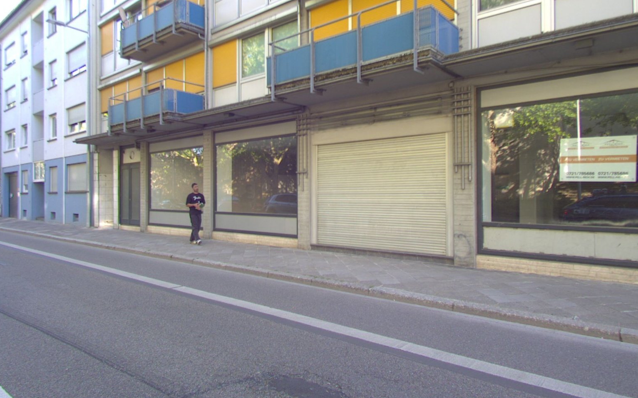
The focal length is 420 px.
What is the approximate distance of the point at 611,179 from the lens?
6900 mm

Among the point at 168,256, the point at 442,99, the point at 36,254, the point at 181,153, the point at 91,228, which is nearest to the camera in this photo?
the point at 442,99

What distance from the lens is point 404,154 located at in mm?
8935

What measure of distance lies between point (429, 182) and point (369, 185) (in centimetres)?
138

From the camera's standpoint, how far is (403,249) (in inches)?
353

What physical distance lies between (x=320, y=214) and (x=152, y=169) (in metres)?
8.35

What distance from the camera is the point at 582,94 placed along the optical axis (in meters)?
7.07

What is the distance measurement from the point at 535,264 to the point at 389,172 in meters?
3.23

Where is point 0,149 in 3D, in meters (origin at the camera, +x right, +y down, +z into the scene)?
(-22.11, -3.31, 27.27)

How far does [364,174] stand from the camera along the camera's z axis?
9572mm

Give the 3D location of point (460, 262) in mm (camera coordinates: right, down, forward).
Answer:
(2701, 1180, 8214)

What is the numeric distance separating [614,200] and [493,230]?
45.6 ft

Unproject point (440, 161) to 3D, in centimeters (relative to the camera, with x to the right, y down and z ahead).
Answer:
(242, -74, 850)

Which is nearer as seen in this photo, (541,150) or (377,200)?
(377,200)

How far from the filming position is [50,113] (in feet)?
70.1

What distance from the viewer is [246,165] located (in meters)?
19.3

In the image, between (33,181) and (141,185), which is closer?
(141,185)

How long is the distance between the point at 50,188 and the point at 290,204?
43.1ft

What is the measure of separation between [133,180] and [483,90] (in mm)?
13175

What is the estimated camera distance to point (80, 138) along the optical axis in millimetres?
18805

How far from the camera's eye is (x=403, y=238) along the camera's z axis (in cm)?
901

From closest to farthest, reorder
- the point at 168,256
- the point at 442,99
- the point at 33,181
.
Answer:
the point at 442,99 → the point at 168,256 → the point at 33,181

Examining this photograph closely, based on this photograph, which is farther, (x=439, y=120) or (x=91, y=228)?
(x=91, y=228)
